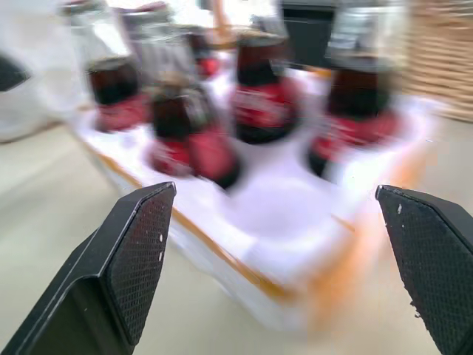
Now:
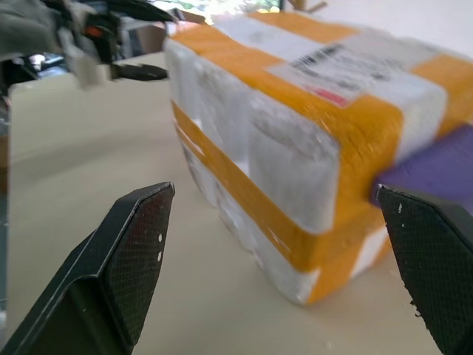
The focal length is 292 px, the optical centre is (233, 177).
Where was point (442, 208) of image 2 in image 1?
on the gripper
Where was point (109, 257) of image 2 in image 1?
on the gripper
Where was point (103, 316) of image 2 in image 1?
on the gripper
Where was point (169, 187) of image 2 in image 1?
on the gripper
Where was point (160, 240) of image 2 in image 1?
on the gripper
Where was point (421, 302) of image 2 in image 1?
on the gripper
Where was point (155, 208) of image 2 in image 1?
on the gripper
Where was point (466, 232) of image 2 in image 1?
on the gripper
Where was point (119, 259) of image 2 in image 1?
on the gripper
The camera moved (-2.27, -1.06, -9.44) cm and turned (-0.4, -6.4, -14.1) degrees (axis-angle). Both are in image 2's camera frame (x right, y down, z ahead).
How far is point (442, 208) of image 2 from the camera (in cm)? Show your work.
In image 1: it moves with the camera, so can't triangulate
Depth by eye ≈ 7.2 cm
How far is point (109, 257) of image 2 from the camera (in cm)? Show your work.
In image 1: it moves with the camera, so can't triangulate
Depth by eye ≈ 6.0 cm
